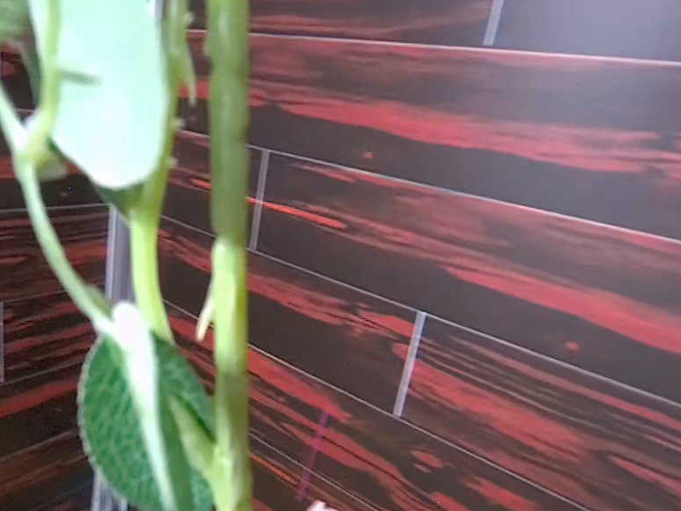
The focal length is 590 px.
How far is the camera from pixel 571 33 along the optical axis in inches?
21.25

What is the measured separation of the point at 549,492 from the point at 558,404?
79 mm

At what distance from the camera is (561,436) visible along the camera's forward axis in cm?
55.9

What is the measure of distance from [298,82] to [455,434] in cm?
38.1

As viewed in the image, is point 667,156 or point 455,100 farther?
point 455,100

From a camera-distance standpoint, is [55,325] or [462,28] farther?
[55,325]

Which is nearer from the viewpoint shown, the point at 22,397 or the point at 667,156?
the point at 667,156

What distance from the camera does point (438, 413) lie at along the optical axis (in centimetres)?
61.6

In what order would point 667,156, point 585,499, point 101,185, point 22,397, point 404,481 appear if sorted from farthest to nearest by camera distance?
point 22,397
point 404,481
point 585,499
point 667,156
point 101,185

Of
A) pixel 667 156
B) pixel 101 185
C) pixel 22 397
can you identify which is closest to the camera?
pixel 101 185

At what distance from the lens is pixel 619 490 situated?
53.8 cm

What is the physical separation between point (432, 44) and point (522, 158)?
0.421 ft

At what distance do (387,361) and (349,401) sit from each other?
6.7 cm

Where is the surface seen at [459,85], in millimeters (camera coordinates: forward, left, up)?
(585, -98, 136)

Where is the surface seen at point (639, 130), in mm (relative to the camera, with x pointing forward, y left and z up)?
(521, -217, 82)

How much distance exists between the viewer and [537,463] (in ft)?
1.871

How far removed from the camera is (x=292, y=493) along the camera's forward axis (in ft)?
2.370

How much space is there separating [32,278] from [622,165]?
660 mm

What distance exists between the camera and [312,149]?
0.668m

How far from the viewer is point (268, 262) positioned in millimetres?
714

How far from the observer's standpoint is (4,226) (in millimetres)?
683

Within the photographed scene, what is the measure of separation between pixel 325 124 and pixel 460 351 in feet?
0.846

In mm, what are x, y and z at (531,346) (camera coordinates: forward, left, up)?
(567, -163, -80)
